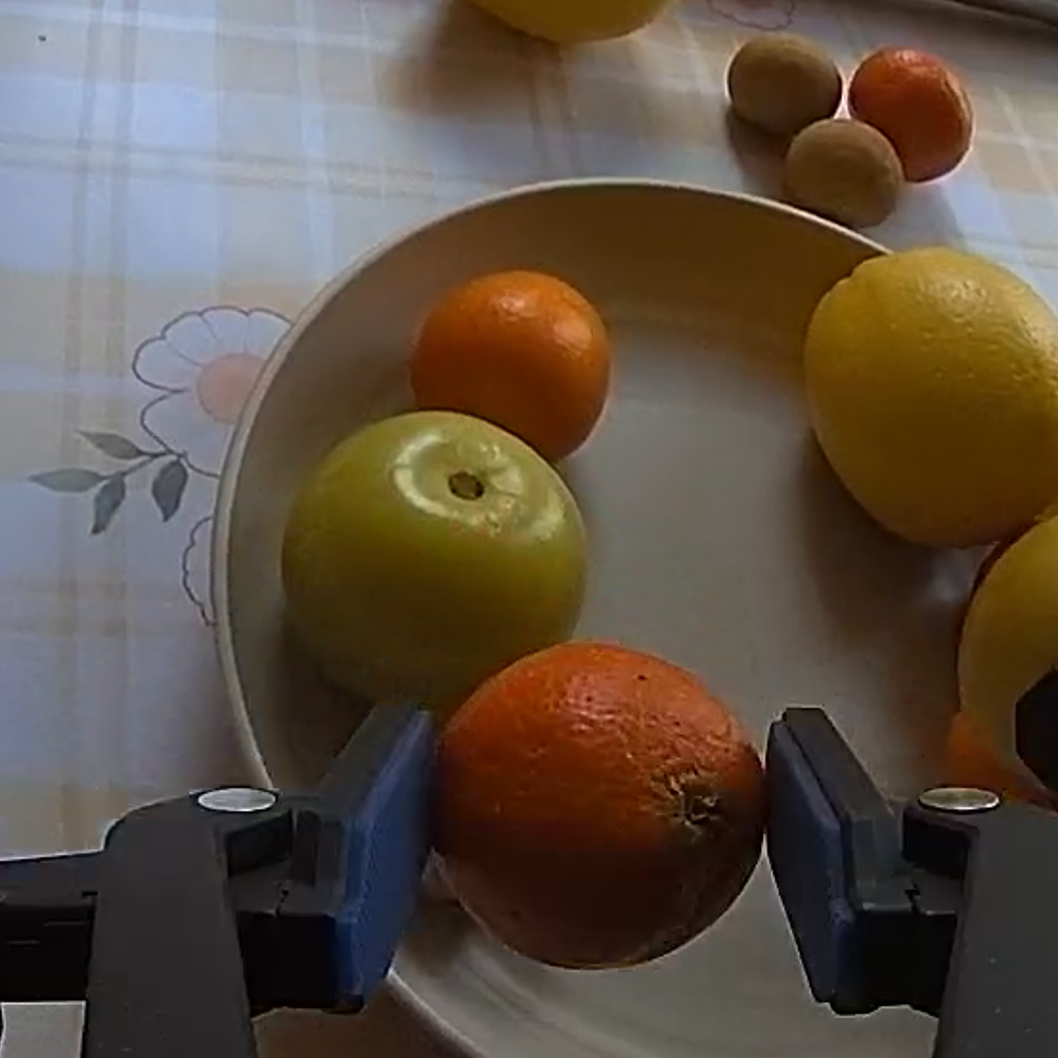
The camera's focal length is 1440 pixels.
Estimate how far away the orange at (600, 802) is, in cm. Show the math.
Real size ≈ 3.3 cm
Edge pixels: (600, 641), (600, 969)
Size in the image = 969 - 641 = 328 px
Distance from the camera = focal length · real size / size in the image = 1440 · 3.3 / 328 = 14.5 cm
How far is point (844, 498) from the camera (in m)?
0.294
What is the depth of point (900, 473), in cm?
26.6
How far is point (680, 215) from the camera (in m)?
0.298
